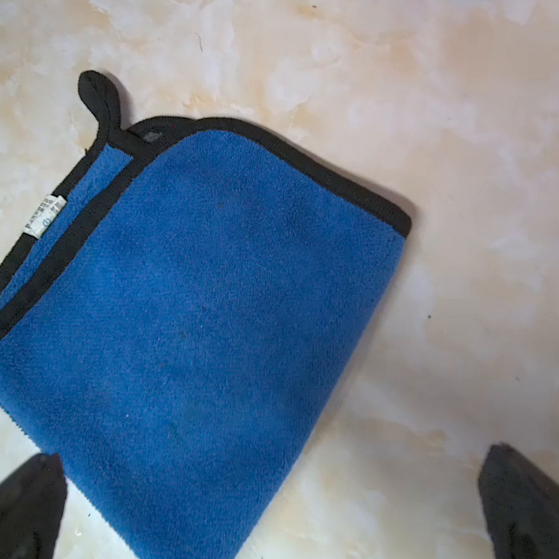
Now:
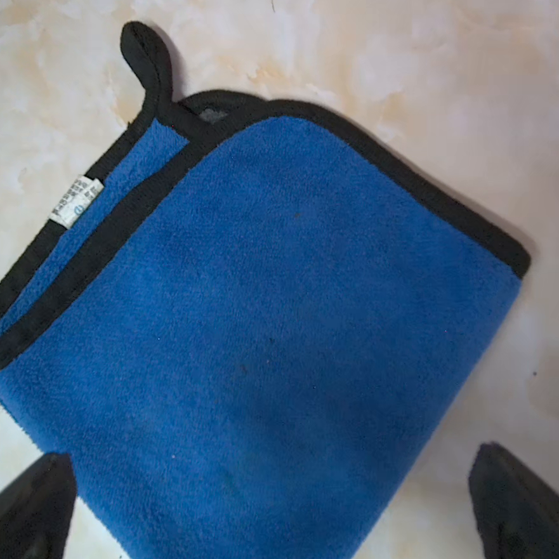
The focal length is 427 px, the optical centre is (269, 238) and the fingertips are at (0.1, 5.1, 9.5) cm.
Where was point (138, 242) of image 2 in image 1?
[94, 242]
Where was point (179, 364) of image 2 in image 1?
[130, 338]
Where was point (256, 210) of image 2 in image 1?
[188, 205]
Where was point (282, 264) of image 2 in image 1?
[210, 246]
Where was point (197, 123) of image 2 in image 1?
[140, 143]
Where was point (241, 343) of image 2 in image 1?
[179, 314]
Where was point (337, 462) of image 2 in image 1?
[263, 404]
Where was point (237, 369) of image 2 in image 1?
[177, 336]
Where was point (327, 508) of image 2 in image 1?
[256, 444]
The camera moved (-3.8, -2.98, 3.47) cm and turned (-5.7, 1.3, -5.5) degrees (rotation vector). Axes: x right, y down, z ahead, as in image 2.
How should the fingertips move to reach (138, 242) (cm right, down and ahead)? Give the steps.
Match in image 1: (94, 242)
Lens distortion: small
With the camera's turn undone = (94, 242) rotated by (5.7, -1.3, 5.5) degrees = (84, 182)
Shift in y = 182 − 242 = -60 px
Pixels from centre = 182 − 238 = -56 px
Depth = (focal length × move down − pixels from centre × move ahead) / shift = (427 × (-2.98) − (-56) × 3.47) / (-60) = (-1272.46 − (-194.32)) / (-60) = -1078.14 / (-60) = 18.0 cm
Right of the camera = (x − centre x) × depth / focal length = (138 − 269) × 18.0 / 427 = -5.5 cm
Down from the camera = (y − centre y) × depth / focal length = (242 − 238) × 18.0 / 427 = 0.2 cm
From the fingertips = (right, down, depth) − fingertips = (-5.5, 0.2, 18.0) − (0.1, 5.1, 9.5) = (-5.6, -4.9, 8.5) cm
Between the fingers? no
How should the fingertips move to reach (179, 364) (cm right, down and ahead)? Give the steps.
Match in image 1: (130, 338)
Lens distortion: small
With the camera's turn undone = (130, 338) rotated by (5.7, -1.3, 5.5) degrees = (115, 281)
Shift in y = 281 − 364 = -83 px
Pixels from centre = 281 − 238 = 43 px
Depth = (focal length × move down − pixels from centre × move ahead) / shift = (427 × (-2.98) − 43 × 3.47) / (-83) = (-1272.46 − 149.21) / (-83) = -1421.67 / (-83) = 17.1 cm
Right of the camera ≈ -3.6 cm
Down from the camera ≈ 4.7 cm
From the fingertips = (right, down, depth) − fingertips = (-3.6, 4.7, 17.1) − (0.1, 5.1, 9.5) = (-3.7, -0.4, 7.6) cm
Between the fingers? no
